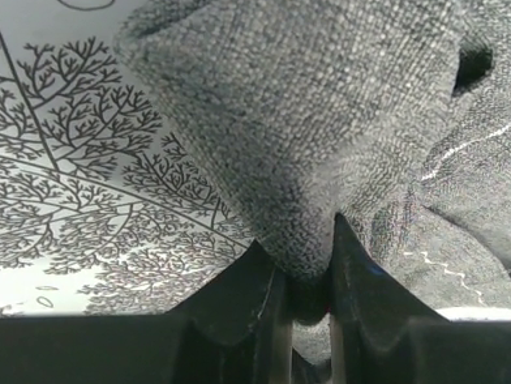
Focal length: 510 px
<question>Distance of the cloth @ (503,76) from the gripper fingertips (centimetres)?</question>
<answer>6.6</answer>
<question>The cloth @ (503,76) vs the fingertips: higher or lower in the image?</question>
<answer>higher</answer>
